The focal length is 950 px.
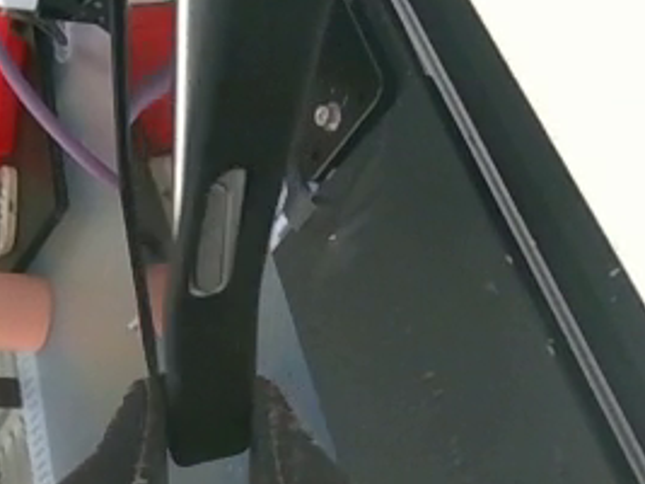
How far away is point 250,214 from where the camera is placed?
9.9cm

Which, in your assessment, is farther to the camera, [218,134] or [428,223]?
[428,223]

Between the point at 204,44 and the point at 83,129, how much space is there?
0.671 meters

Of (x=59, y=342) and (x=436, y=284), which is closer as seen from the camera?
(x=436, y=284)

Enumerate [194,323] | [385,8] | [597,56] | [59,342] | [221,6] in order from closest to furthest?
[221,6] → [194,323] → [597,56] → [385,8] → [59,342]

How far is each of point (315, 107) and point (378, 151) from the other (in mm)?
48

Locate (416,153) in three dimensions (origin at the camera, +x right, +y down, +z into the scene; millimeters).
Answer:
(39, -37, 412)

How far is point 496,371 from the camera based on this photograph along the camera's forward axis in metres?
0.362

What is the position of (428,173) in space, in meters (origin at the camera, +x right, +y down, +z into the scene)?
(0.044, -0.029, 0.405)

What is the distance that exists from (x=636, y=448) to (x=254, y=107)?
26.2cm

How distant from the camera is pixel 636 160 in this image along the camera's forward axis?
32.8 cm

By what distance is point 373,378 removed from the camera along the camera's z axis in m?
0.416

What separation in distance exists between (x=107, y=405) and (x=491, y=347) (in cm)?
35.7

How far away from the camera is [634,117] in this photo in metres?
0.331

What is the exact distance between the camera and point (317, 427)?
0.444m

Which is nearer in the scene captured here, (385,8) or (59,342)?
(385,8)

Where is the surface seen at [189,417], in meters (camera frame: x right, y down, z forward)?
(-0.018, 0.023, 0.122)

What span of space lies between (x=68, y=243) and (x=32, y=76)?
0.176 metres

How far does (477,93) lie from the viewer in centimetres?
39.2

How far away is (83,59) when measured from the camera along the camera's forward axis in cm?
74.4

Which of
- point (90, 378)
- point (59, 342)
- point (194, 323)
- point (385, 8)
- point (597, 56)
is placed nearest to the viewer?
point (194, 323)

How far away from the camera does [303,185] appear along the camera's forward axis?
47.0cm

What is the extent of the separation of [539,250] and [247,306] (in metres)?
0.262
